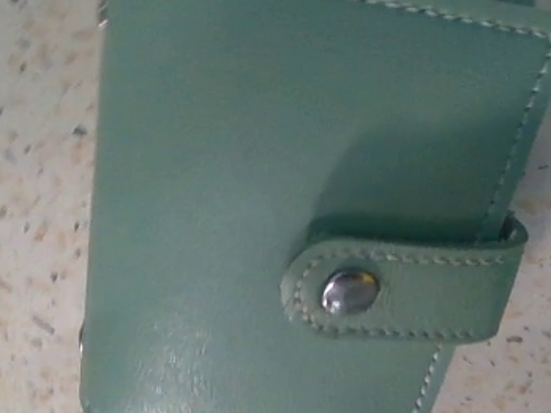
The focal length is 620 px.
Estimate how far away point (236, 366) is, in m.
0.121
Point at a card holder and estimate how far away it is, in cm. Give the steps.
Position in the image: (299, 245)
Opposite edges: (94, 169), (522, 253)
Size in pixels = √((522 − 94)² + (253 − 169)²) = 436 px
Actual size ≈ 7.7 cm
Distance = focal length × actual size ÷ size in pixels = 620 × 7.7 ÷ 436 = 10.9 cm
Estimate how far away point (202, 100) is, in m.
0.099
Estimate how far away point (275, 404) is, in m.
0.125
